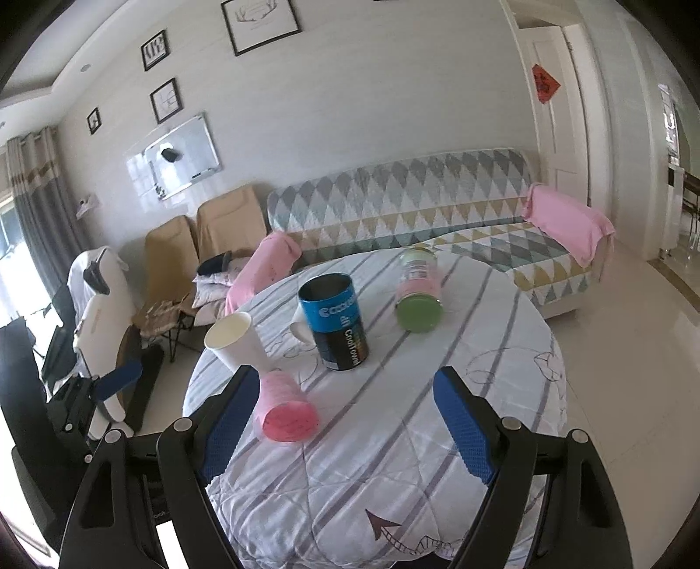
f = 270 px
Pick the farther one: the spot at <358, 342> or the spot at <121, 350>. the spot at <121, 350>
From the viewpoint of this shot, is the spot at <218, 180> under 0.7 metres away? (yes/no) no
distance camera the spot at <207, 240>
(in meters) Round it. 1.6 metres
What distance is the spot at <310, 381> from the camera at, in meters? Round it. 0.3 metres
Of the two, the spot at <528, 393> and the spot at <373, 151>, which one is farther back? the spot at <373, 151>
Quick check: how far is the spot at <121, 350> from the spot at <373, 151>, in meters? Round it. 2.0 metres
